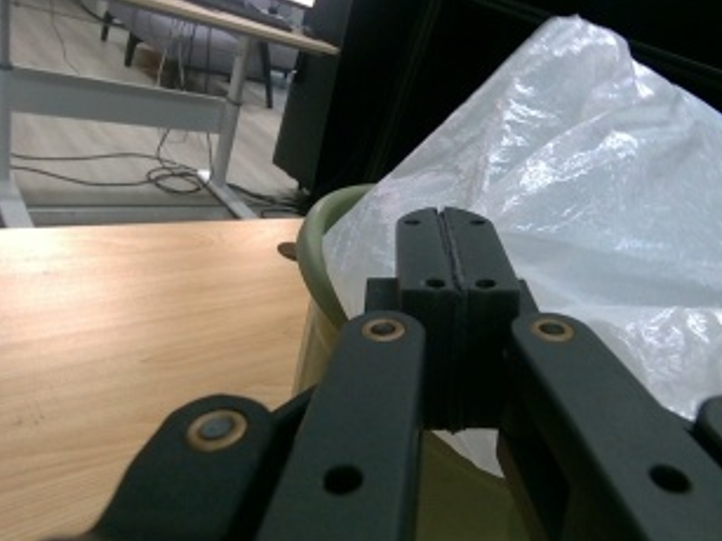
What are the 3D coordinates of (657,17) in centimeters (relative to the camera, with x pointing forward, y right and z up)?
(111.1, 68.6, 58.6)

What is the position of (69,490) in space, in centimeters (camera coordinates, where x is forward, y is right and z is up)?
(29.7, -16.0, -12.2)

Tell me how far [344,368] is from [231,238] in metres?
0.558

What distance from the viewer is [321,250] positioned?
0.192 metres

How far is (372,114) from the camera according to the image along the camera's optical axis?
1.889 m

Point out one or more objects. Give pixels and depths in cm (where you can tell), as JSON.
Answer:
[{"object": "bag", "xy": [619, 222]}, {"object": "pale green bin", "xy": [316, 262], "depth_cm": 18.6}]

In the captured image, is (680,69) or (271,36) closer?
(680,69)

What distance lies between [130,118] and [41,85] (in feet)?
0.923

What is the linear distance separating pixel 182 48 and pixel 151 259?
2851 mm

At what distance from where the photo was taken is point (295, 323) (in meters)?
0.497

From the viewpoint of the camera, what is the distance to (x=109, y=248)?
516 mm

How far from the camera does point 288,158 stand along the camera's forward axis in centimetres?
230.4

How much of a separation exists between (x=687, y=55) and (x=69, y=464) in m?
1.311

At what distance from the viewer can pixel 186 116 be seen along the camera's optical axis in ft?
6.563

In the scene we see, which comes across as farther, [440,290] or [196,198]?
[196,198]

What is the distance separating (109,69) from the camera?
10.840ft

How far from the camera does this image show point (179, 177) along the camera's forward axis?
2236 mm

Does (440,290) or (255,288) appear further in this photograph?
(255,288)
